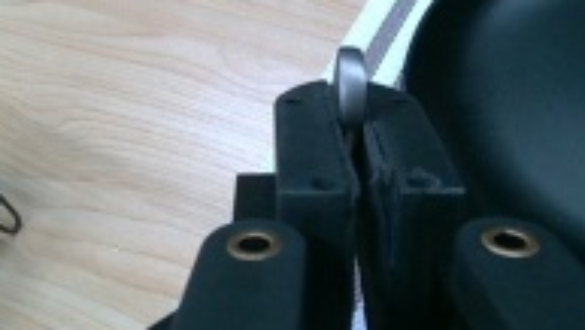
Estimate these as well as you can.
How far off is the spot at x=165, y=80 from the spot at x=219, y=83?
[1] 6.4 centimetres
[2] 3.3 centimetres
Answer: 2
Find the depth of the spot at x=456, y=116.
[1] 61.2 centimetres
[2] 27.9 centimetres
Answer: 2
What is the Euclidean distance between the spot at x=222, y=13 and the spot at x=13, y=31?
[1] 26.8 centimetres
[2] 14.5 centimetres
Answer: 2
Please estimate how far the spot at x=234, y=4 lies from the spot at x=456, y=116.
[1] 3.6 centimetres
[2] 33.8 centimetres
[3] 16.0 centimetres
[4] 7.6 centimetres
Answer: 3
